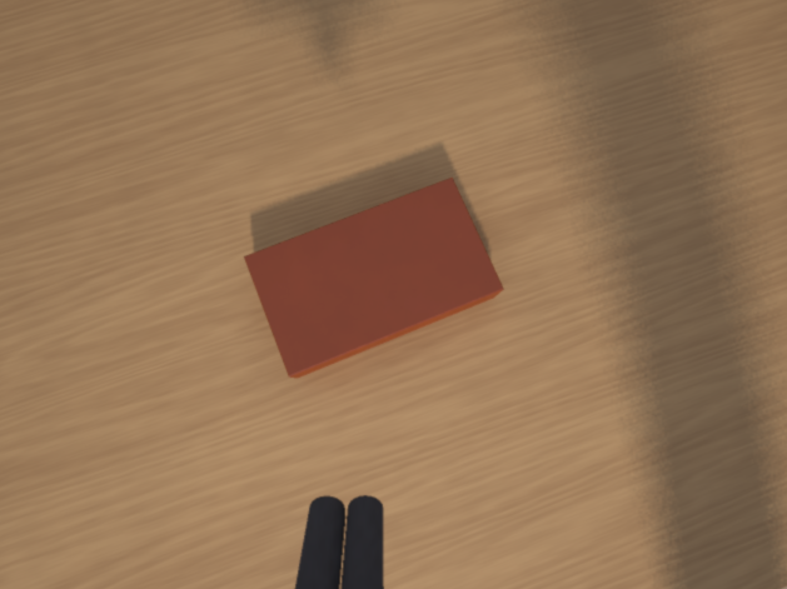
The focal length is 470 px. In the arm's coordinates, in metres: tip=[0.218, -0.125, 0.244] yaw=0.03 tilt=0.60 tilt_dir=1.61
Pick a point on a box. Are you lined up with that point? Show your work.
Box: at (372, 278)
Going straight down, the gripper lands at: (369, 441)
Error right in the image ≈ 0.003 m
Error up in the image ≈ 0.113 m
Image right, in the arm's axes = (cos(yaw), sin(yaw)) = (cos(0.03), sin(0.03)) = (1.000, 0.030)
Image up, in the arm's axes = (-sin(yaw), cos(yaw)) = (-0.030, 1.000)
Move = error right × image right + error up × image up = 0.003 × (1.000, 0.030) + 0.113 × (-0.030, 1.000) = (0.000, 0.113) m
New position = tip + move = (0.218, -0.125) + (0.000, 0.113) = (0.218, -0.012) m
Distance to move = √(0.000² + 0.113²) = 0.113 m
Lined up (within 0.02 m)? 0.113 ≥ 0.02, so no
